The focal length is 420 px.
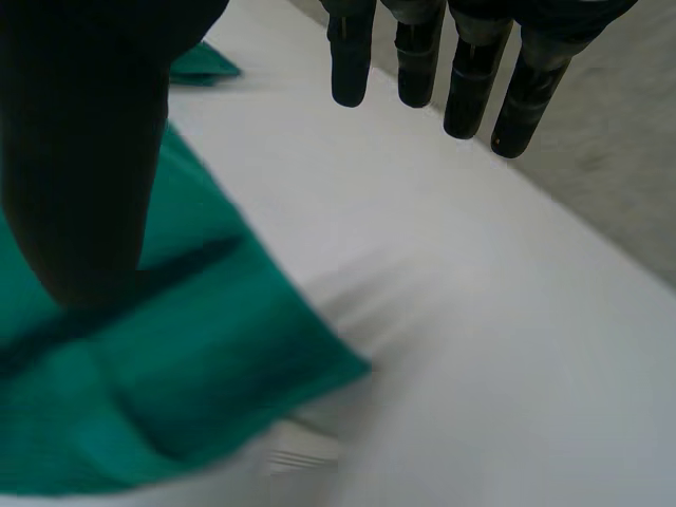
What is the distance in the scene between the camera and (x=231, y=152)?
38.9cm

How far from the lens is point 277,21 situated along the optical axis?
2.353ft

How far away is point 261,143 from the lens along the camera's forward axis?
41.8cm

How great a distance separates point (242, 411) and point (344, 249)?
0.529 feet

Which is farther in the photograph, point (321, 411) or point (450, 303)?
point (450, 303)

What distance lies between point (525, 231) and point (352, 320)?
30.9 cm

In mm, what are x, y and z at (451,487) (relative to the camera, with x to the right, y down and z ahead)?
(67, 135, 235)

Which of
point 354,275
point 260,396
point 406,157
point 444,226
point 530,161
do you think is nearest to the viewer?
point 260,396

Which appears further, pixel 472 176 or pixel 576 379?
pixel 472 176

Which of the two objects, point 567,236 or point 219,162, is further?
point 567,236

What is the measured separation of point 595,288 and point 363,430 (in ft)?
1.20

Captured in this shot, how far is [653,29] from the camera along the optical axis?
1.630 ft

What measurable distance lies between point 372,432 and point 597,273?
1.325ft

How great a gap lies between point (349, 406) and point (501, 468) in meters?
0.10

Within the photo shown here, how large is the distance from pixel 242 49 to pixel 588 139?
0.50 m

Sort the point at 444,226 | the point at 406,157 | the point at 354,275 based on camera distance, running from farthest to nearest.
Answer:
1. the point at 406,157
2. the point at 444,226
3. the point at 354,275

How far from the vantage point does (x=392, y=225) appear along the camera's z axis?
0.40m

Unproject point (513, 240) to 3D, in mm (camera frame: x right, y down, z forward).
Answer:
(206, -11, 476)

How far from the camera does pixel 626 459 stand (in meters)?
0.30

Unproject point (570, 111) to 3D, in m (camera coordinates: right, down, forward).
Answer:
(0.332, -0.195, 0.579)

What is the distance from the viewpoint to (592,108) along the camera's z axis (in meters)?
0.56

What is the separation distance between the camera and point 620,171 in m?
0.56

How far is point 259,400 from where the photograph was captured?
0.775 feet
